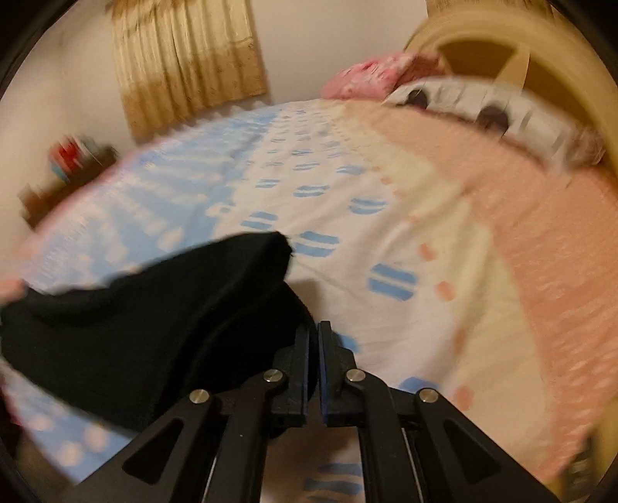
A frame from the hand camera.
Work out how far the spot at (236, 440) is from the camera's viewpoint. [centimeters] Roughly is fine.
4
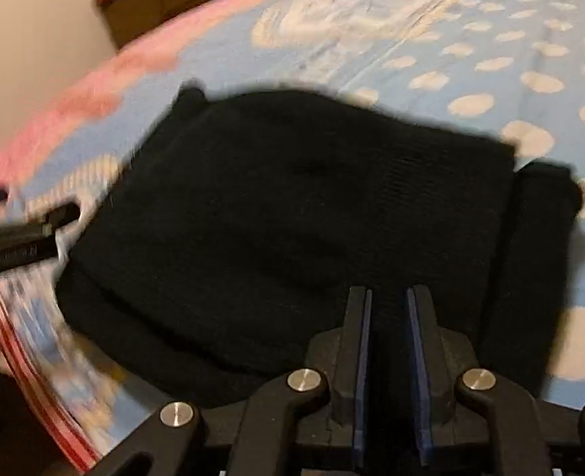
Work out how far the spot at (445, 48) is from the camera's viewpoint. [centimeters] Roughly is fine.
32
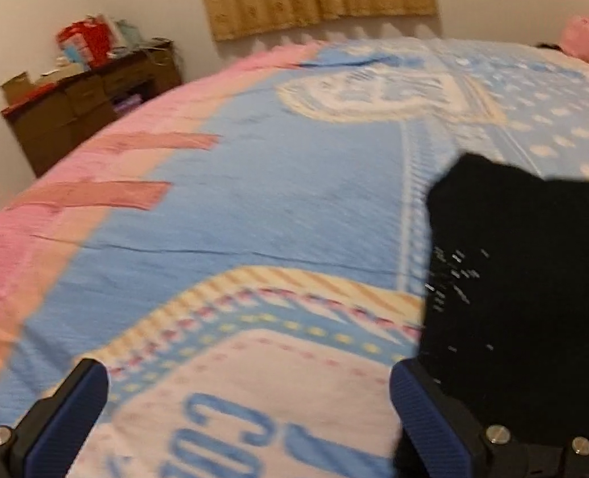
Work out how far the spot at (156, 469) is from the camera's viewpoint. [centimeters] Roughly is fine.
13
